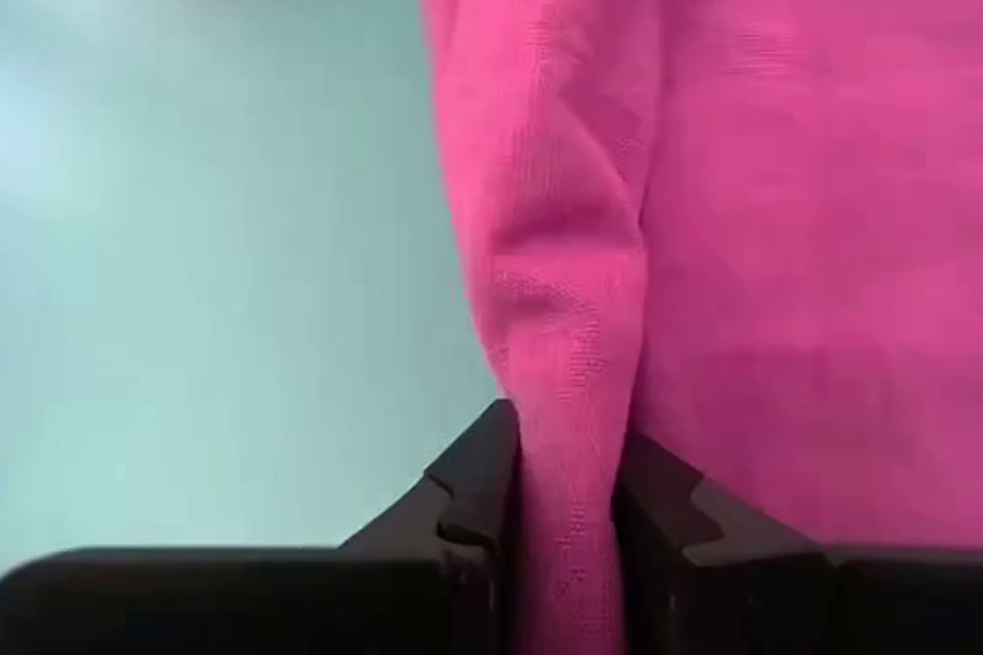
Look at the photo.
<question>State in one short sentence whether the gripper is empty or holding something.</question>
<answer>The gripper is holding something between its jaws.</answer>
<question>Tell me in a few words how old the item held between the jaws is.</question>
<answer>Can't tell from the photo.</answer>
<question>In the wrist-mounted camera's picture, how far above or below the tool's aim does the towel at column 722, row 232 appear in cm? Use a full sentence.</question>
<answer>In the gripper frame, the vertical correction needed to align with the towel at column 722, row 232 is 3.1 centimeters up.</answer>
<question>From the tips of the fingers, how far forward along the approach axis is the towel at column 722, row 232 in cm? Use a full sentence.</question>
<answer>The gripper's remaining advance to be level with the towel at column 722, row 232 is 2.3 centimeters.</answer>
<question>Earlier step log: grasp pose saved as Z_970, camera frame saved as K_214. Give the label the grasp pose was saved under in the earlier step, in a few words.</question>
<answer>Z_970</answer>
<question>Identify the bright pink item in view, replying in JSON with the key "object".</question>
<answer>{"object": "cloth"}</answer>
